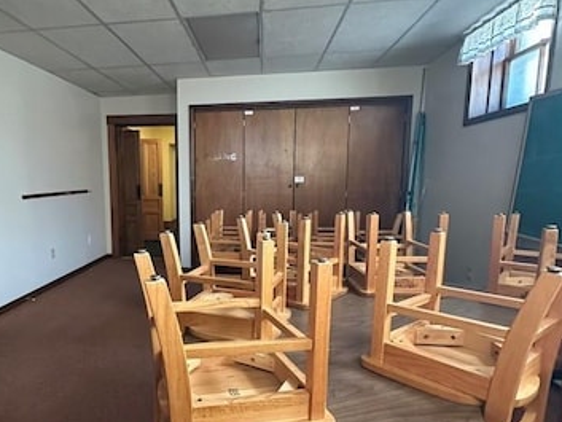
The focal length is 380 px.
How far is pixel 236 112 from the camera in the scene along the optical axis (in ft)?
16.2

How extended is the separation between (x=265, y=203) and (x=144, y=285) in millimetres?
4224

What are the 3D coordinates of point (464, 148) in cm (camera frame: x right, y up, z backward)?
(155, 53, -401)

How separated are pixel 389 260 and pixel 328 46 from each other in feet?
10.4

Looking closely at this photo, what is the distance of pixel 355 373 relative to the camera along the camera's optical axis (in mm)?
1201

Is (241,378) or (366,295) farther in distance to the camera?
(366,295)

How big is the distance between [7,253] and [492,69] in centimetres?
448

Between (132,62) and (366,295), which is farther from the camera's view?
(132,62)

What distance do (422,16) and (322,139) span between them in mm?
1842

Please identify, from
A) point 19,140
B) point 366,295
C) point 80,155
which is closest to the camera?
point 366,295

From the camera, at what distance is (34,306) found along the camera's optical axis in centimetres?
327

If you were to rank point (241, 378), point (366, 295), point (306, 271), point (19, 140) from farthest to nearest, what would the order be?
point (19, 140)
point (366, 295)
point (306, 271)
point (241, 378)

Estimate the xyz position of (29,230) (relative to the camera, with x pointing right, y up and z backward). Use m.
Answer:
(-2.60, -0.19, -3.46)

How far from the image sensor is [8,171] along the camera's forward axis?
313cm

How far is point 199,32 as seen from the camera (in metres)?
3.24

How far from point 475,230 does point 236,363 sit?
3.10 meters

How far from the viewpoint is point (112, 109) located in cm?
536

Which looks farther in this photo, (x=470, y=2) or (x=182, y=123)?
(x=182, y=123)

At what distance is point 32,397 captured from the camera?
183 cm

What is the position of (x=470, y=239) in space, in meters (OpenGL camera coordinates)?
(1.55, -0.28, -3.80)

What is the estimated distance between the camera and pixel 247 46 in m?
3.71

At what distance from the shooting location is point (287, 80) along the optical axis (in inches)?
191

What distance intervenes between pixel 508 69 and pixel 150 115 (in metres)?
4.08
